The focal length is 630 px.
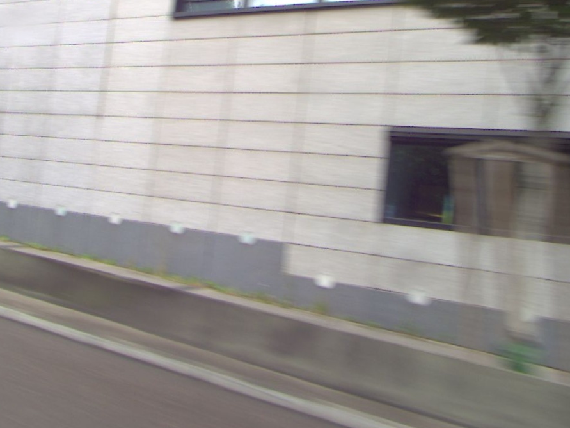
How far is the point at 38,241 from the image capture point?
13198 mm

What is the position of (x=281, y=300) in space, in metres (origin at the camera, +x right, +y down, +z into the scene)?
(-0.08, 1.39, 10.80)

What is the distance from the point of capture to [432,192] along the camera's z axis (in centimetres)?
1520

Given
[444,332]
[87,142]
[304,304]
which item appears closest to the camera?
[444,332]

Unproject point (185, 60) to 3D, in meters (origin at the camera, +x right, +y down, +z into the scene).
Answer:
(-1.93, -2.84, 11.90)

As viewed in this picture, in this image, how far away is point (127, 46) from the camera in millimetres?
12545

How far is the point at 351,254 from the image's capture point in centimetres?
1040

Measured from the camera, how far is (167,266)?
11738 mm

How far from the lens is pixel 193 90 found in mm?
11807

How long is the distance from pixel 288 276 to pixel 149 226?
3.04 metres

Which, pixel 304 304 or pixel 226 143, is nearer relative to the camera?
pixel 304 304

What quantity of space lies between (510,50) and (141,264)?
818 centimetres

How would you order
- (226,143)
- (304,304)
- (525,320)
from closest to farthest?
1. (525,320)
2. (304,304)
3. (226,143)

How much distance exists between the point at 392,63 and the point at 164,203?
4819mm

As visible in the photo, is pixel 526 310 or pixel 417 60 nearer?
pixel 526 310

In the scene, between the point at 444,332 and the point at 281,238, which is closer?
the point at 444,332

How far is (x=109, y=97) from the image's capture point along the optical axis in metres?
12.6

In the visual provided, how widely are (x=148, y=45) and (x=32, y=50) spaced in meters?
3.32

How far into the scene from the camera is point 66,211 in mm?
12915

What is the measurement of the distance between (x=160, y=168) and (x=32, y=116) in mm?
3784

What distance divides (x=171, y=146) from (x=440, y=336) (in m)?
5.78

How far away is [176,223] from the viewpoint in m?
11.8

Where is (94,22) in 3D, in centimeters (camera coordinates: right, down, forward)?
(-406, -392, 1291)
